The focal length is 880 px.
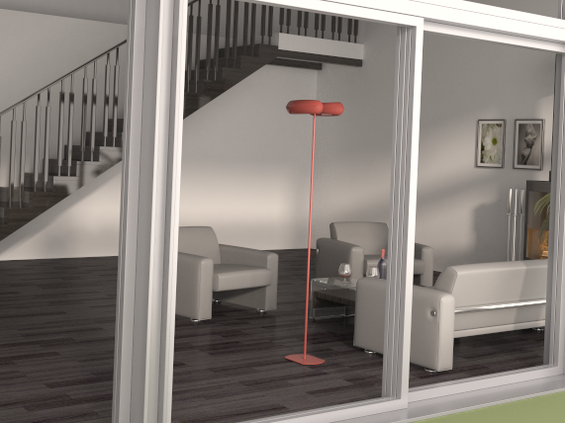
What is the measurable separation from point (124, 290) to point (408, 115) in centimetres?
194

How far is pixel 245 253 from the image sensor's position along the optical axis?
793 cm

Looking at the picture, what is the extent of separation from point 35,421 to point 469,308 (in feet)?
9.94

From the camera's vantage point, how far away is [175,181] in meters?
3.95

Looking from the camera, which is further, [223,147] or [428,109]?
[223,147]

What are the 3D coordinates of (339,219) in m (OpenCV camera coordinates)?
(0.82, 0.12, 12.77)

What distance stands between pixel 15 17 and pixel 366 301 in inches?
243

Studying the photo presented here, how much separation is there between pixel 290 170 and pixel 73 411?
8.51 m

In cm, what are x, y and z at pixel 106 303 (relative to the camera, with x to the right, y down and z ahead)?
(-159, 83, 790)

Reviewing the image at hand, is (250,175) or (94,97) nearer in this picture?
(94,97)

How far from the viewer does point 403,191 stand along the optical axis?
16.3 feet

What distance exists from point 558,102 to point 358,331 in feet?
7.02

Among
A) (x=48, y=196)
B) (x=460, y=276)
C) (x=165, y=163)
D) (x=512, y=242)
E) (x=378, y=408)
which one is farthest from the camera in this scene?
(x=512, y=242)

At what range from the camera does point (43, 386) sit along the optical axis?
203 inches

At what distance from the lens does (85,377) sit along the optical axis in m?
5.41

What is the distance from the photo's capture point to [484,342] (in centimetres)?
706

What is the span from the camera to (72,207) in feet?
35.8

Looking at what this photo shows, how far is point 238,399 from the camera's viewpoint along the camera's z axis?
5.11 meters

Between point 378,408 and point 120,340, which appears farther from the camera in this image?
point 378,408

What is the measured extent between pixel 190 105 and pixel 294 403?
620 cm

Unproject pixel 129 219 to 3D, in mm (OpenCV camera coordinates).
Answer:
(-697, 38, 3962)

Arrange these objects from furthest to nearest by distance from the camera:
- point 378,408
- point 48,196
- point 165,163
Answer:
point 48,196, point 378,408, point 165,163

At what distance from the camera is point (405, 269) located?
16.3 feet
